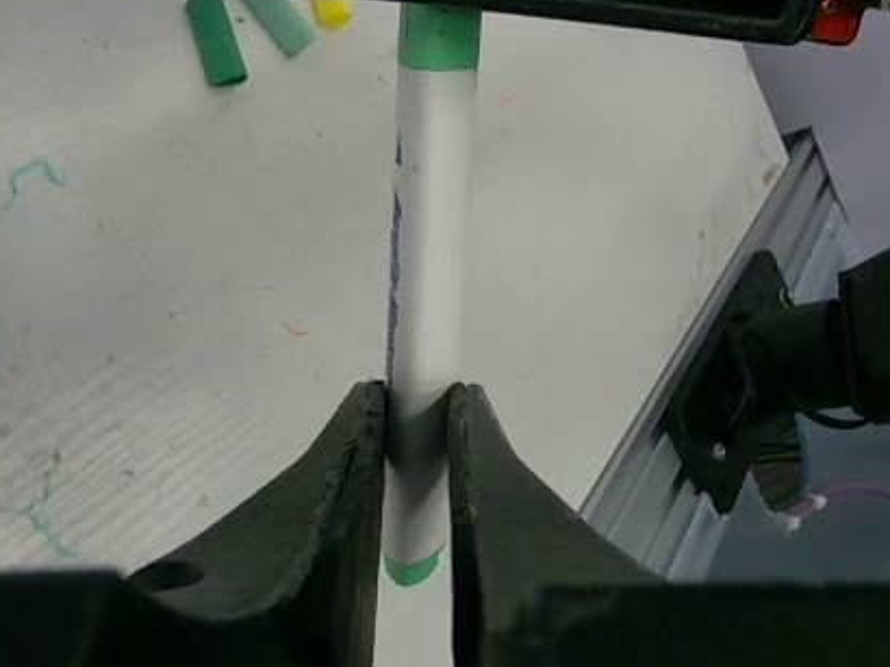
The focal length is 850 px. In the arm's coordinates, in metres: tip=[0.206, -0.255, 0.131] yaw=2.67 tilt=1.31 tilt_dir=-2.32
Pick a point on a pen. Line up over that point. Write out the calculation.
Pen: pixel (433, 224)
Going straight down, the gripper lands at: (110, 451)
Error right in the picture ≈ -0.020 m (measured in the arm's xy plane; from this camera angle, the point appears right of the landing spot)
Error up in the picture ≈ 0.019 m
Picture right, in the arm's axes = (cos(yaw), sin(yaw)) = (cos(2.67), sin(2.67)) = (-0.891, 0.454)
Picture up, in the arm's axes = (-sin(yaw), cos(yaw)) = (-0.454, -0.891)
Move = error right * picture right + error up * picture up = -0.020 * (-0.891, 0.454) + 0.019 * (-0.454, -0.891) = (0.009, -0.026) m
New position = tip + move = (0.206, -0.255) + (0.009, -0.026) = (0.215, -0.281) m
Length of the move = sqrt(0.009^2 + (-0.026)^2) = 0.028 m
Lined up before the move (within 0.02 m)? 0.028 >= 0.02, so no
